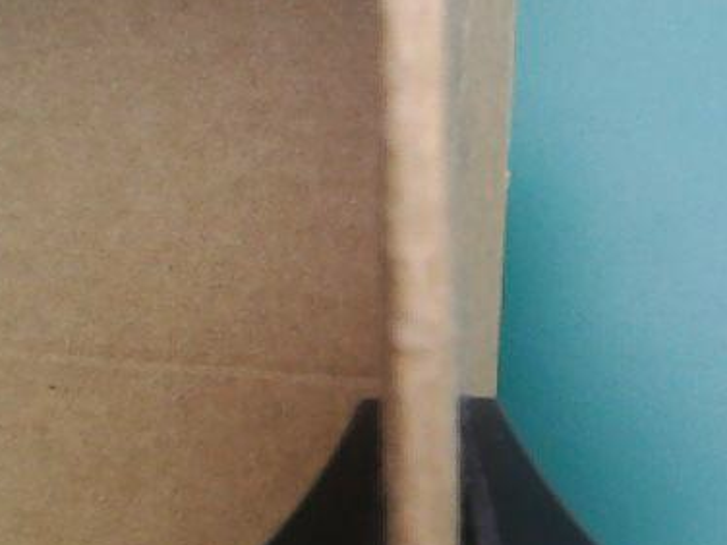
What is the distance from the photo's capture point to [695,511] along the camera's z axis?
0.26 meters

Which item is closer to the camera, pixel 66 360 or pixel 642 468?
pixel 66 360

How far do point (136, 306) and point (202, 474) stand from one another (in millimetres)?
33

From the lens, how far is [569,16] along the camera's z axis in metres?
0.29

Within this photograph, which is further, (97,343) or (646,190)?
(646,190)

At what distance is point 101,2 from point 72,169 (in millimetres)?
30

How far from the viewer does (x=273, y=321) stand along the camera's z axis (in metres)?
0.17

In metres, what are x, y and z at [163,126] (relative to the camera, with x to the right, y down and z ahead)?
(-0.035, -0.026, 0.169)

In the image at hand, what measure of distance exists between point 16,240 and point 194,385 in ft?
0.14

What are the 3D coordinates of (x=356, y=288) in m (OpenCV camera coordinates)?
(-0.001, 0.003, 0.169)

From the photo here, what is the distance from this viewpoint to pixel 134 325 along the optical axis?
0.577 feet

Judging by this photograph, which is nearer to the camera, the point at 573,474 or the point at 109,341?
the point at 109,341

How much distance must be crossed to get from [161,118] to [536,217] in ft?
0.47

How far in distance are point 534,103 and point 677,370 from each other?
0.292 ft

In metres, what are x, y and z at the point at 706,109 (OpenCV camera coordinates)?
(0.100, -0.048, 0.273)

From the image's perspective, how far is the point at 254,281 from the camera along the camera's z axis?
0.17m

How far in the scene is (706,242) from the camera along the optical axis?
0.27 meters

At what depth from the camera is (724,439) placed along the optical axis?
0.855 ft

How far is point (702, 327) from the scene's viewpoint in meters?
0.27

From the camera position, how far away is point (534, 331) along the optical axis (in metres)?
0.28

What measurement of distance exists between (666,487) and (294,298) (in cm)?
14.3
